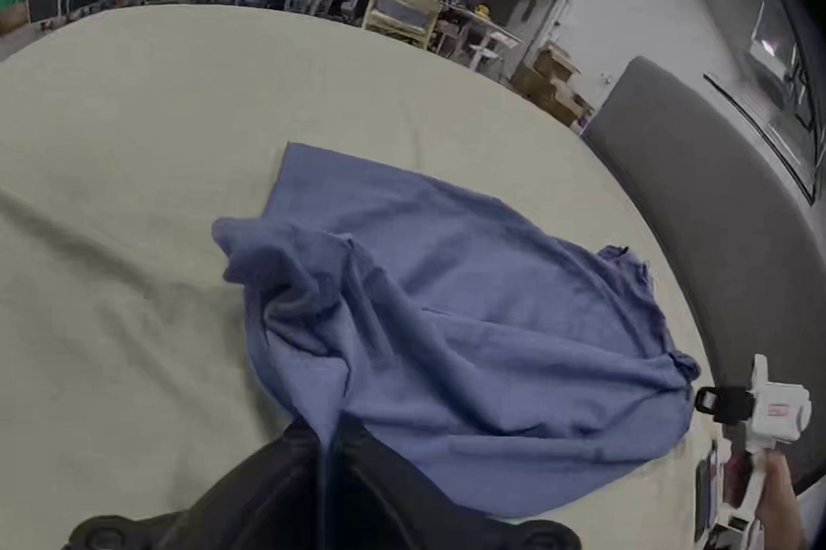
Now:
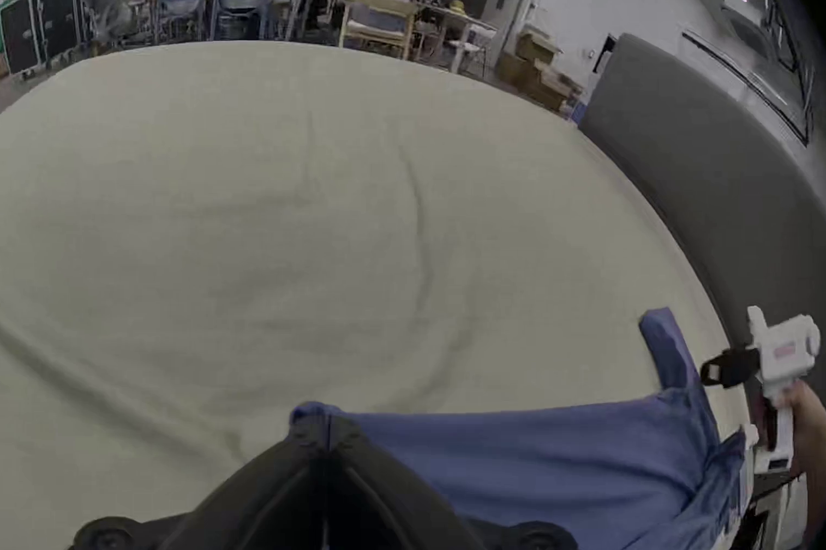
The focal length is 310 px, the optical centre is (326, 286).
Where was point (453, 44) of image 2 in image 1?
[472, 48]
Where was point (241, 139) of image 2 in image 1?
[262, 85]
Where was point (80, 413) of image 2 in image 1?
[77, 277]
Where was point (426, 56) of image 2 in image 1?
[444, 55]
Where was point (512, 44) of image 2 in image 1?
[531, 58]
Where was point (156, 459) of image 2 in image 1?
[145, 318]
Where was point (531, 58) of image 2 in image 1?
[548, 73]
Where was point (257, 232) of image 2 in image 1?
[270, 152]
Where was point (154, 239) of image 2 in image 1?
[174, 146]
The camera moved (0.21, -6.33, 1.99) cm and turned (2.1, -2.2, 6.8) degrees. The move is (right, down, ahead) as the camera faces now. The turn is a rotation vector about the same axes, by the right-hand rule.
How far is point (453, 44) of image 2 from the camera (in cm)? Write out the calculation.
Same point in image 1: (472, 48)
Lens distortion: too large to triangulate
Depth ≈ 293.1 cm
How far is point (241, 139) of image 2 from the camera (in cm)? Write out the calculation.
Same point in image 1: (262, 85)
Lens distortion: too large to triangulate
Depth ≈ 34.7 cm
